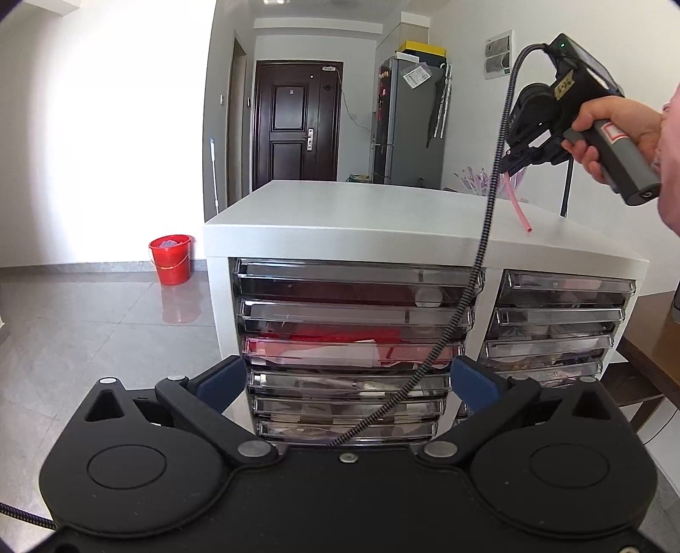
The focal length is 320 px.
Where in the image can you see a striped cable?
[484,238]

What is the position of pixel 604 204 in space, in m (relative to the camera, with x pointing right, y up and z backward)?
(1.148, 0.337, -1.050)

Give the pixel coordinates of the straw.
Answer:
[518,209]

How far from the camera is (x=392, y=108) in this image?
2.414 meters

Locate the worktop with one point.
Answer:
(340, 213)

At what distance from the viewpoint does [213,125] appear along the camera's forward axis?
2.098 meters

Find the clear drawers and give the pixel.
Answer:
(357, 314)

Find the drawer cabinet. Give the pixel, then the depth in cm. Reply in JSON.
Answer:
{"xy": [221, 297], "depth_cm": 28.0}

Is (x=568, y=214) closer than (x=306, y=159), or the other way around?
(x=568, y=214)

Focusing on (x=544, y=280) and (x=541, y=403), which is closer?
(x=541, y=403)

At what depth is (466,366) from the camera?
0.119 metres

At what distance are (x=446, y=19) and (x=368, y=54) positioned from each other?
5.368 ft

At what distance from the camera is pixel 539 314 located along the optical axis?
308mm

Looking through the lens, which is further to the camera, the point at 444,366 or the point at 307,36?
the point at 307,36

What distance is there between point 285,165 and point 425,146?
7.024ft

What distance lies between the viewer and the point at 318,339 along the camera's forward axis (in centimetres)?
31.7

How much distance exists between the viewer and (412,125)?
8.201 ft

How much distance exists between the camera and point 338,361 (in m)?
0.327

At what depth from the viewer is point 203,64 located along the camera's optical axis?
1.639 meters

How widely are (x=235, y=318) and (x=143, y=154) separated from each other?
88.89 inches

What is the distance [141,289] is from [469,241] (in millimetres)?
2298

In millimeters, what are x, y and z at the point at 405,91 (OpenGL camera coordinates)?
(485, 1615, -2356)
